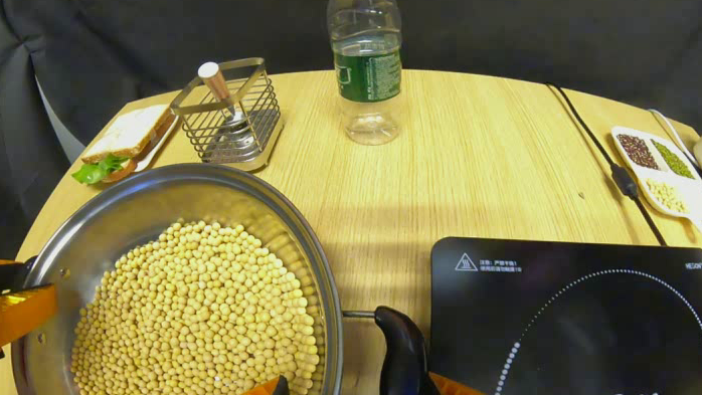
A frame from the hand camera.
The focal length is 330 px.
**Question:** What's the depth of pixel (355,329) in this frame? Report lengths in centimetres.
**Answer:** 20

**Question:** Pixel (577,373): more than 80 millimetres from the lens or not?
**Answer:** yes

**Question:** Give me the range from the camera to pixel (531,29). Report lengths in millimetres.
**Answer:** 413

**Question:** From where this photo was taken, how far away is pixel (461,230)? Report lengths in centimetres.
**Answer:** 25

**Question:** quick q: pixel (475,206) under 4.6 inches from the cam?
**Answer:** no

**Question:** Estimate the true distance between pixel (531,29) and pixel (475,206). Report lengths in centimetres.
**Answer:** 42

